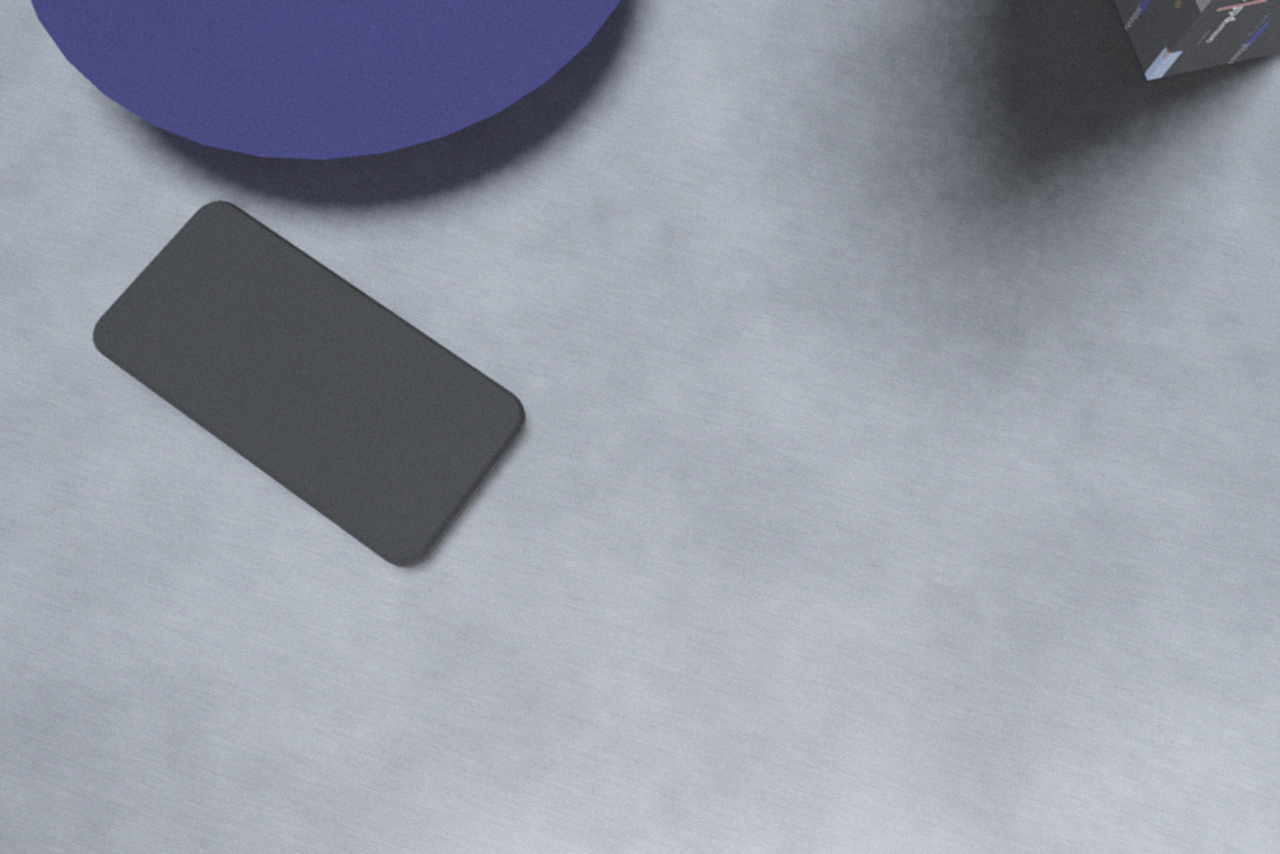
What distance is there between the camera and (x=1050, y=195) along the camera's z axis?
0.402m

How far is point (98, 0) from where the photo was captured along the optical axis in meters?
0.405

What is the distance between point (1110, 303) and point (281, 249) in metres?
0.315

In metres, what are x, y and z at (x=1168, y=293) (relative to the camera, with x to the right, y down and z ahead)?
(0.202, -0.051, 0.391)

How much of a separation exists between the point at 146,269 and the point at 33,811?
0.629ft

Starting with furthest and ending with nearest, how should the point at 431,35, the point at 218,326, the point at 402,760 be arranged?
the point at 431,35 > the point at 218,326 > the point at 402,760

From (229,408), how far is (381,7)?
179 millimetres

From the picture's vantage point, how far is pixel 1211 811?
33.9 cm

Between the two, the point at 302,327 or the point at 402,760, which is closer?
the point at 402,760

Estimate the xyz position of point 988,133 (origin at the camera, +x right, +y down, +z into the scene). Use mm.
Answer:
(140, -118, 410)

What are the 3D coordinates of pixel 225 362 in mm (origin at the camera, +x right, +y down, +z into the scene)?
(-151, -23, 372)

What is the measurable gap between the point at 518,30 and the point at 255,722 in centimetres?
27.8

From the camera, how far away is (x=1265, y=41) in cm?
40.8

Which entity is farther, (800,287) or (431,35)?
(431,35)

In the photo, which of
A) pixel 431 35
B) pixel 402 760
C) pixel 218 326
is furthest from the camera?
pixel 431 35

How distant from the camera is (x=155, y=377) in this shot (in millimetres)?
370

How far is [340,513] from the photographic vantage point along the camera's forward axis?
35.7cm

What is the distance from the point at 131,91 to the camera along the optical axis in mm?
386

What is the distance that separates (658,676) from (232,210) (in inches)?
9.29

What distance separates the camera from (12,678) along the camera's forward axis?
0.348 m

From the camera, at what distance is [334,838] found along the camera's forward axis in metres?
0.335

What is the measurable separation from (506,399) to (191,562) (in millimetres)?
124
